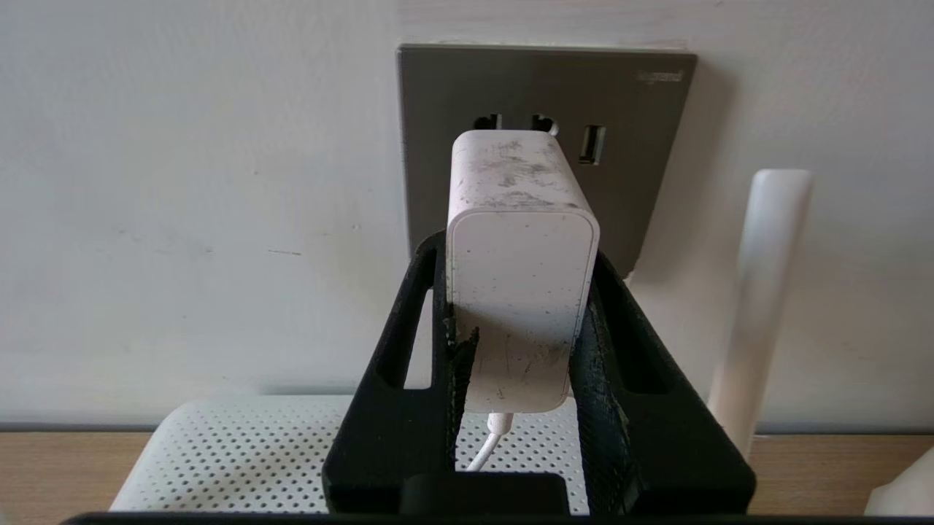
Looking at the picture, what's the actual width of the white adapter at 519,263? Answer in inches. Somewhere near 1.2 in.
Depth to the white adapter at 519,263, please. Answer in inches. It's 3.7 in away.
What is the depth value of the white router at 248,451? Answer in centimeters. I'd estimate 19.6 cm.
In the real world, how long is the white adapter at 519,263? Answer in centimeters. Around 7.1 cm long.
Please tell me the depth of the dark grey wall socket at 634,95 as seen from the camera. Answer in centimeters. Estimated at 14.1 cm.
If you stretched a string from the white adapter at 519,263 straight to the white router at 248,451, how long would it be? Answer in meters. That's roughly 0.164 m.
